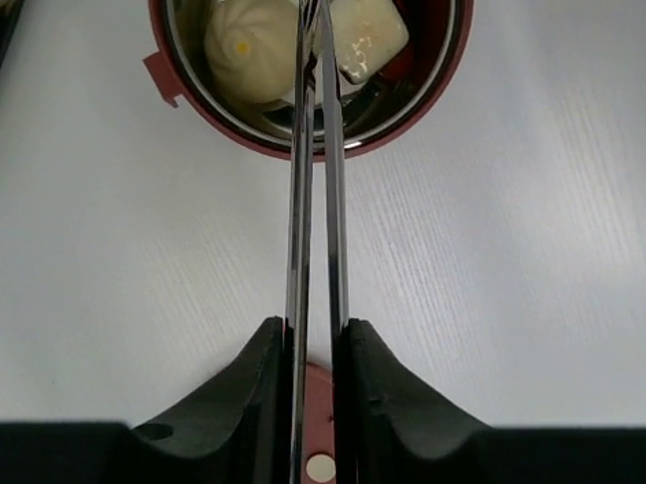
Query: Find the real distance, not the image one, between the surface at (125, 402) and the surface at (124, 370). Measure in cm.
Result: Straight line: 2.3 centimetres.
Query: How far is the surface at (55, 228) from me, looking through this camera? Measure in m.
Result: Roughly 0.341 metres.
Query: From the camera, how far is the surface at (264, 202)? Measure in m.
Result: Approximately 0.343 metres.
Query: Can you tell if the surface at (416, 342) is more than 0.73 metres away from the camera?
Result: No
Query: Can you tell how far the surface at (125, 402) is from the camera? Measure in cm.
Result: Roughly 36.0 centimetres.
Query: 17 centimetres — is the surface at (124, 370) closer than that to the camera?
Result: No
